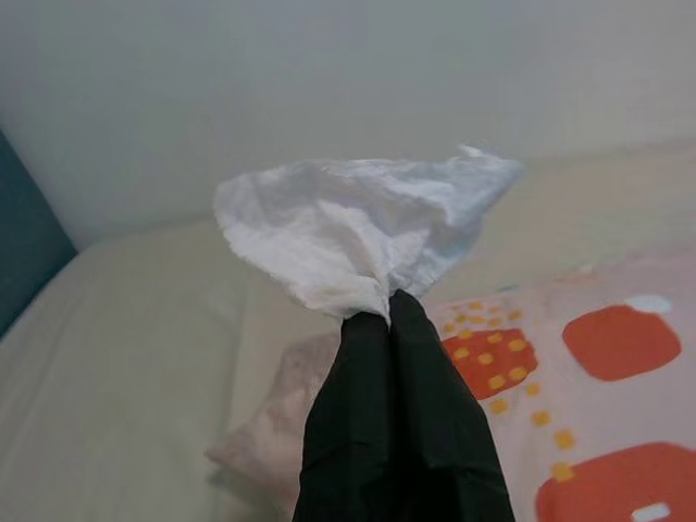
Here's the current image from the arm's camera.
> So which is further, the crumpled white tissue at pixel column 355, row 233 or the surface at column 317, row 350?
The surface at column 317, row 350
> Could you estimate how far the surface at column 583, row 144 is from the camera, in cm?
82.9 centimeters
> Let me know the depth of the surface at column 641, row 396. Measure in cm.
23.6 centimeters
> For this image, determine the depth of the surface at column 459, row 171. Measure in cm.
12.1 centimeters
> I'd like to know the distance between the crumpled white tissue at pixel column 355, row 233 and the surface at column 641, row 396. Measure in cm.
21.4 centimeters
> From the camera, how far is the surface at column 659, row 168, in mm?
790 millimeters
